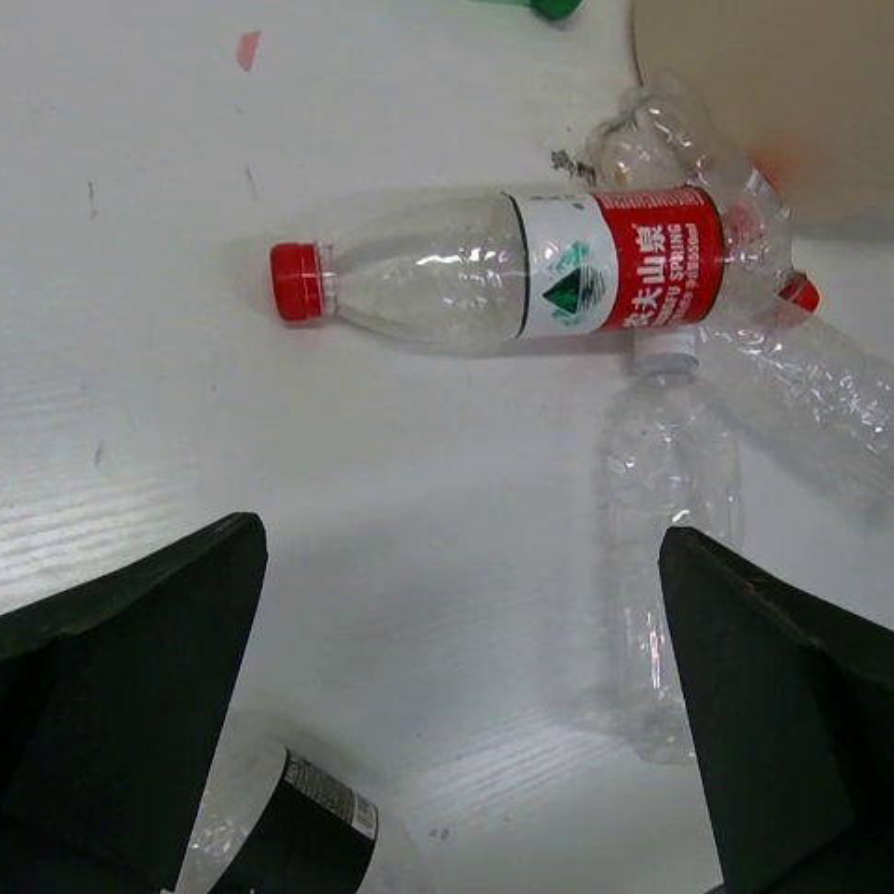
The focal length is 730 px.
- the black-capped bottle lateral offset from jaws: left by 5.7 cm
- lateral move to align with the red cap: left by 7.2 cm
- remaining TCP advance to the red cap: 15.7 cm
